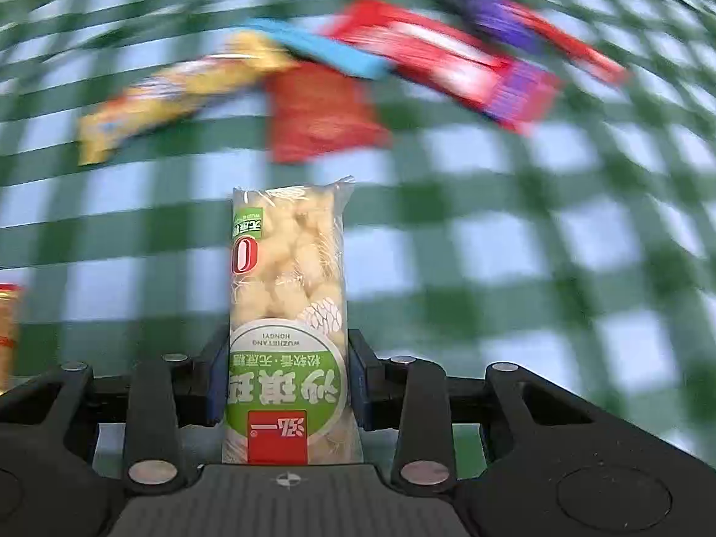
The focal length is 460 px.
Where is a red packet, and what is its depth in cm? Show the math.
Position in the image: (319, 113)
Edge pixels: (270, 120), (368, 97)
Span in pixels = sqrt((368 - 270)^2 + (120 - 97)^2) = 101 px
Real span: about 5.5 cm
Distance = focal length * real span / span in pixels = 460 * 5.5 / 101 = 25.0 cm
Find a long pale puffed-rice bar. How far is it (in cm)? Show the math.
Position in the image: (286, 310)
Edge pixels: (229, 325), (347, 320)
Span in pixels = sqrt((347 - 229)^2 + (325 - 320)^2) = 118 px
Real span: about 3.3 cm
Distance = focal length * real span / span in pixels = 460 * 3.3 / 118 = 12.9 cm
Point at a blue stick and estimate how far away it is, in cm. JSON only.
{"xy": [331, 54], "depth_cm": 26.0}
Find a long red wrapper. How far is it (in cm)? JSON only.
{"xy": [442, 63], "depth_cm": 24.9}
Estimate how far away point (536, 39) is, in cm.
26.8
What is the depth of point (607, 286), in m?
0.170
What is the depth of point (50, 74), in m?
0.296
